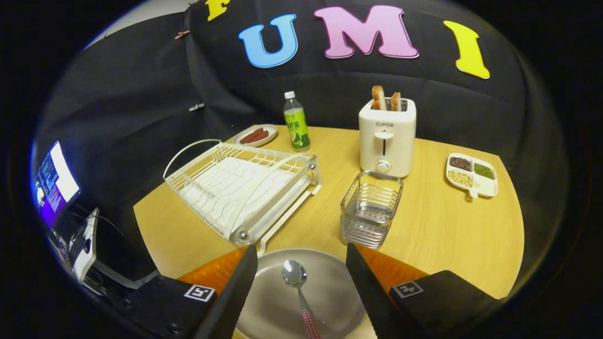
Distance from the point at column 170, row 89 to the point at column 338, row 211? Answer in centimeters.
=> The distance of the point at column 338, row 211 from the point at column 170, row 89 is about 116.6 centimeters.
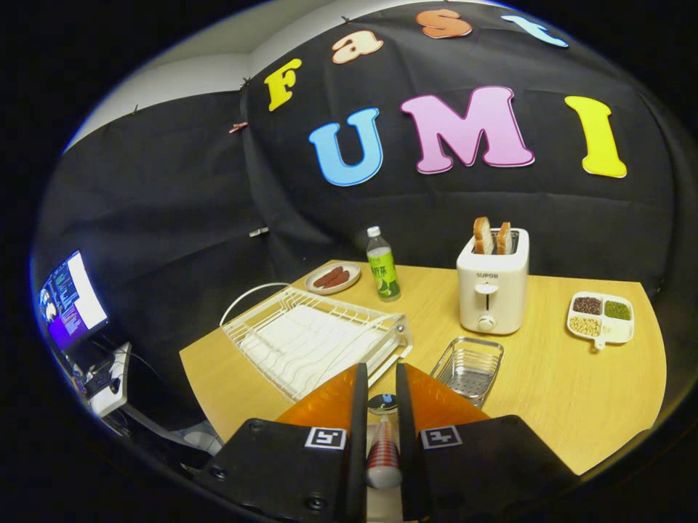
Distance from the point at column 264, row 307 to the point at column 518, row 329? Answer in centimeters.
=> The distance of the point at column 518, row 329 from the point at column 264, row 307 is about 62.3 centimeters.
